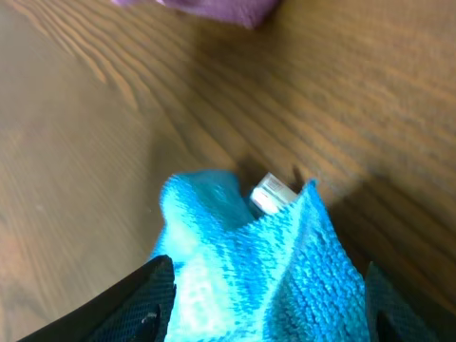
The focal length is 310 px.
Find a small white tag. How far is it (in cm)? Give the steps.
Pixel: (273, 195)
Edges: (260, 209), (283, 183)
Size in the image = sqrt((283 - 260)^2 + (209 - 183)^2) = 35 px
True size ≈ 2.0 cm
Depth = focal length * true size / size in the image = 310 * 2.0 / 35 = 17.7 cm
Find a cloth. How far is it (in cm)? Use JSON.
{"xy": [270, 283], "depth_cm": 12.8}
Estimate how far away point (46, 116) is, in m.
0.333
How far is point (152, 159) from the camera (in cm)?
24.2
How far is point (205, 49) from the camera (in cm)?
24.3
